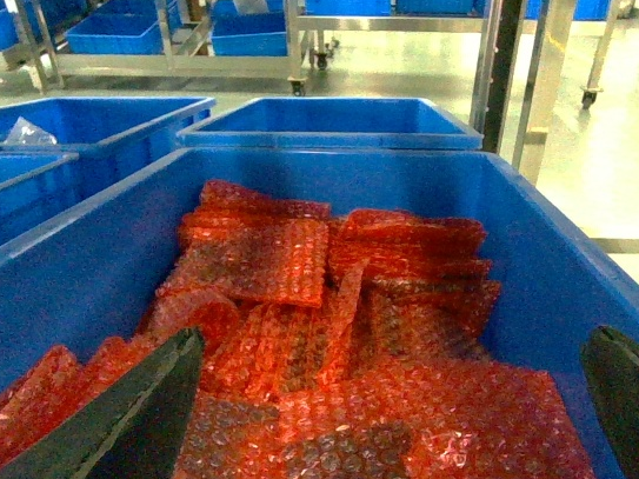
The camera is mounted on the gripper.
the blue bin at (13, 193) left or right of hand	Left
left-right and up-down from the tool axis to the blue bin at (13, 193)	Left by 30.3 cm and down by 10.6 cm
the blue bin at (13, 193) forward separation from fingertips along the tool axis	29.2 cm
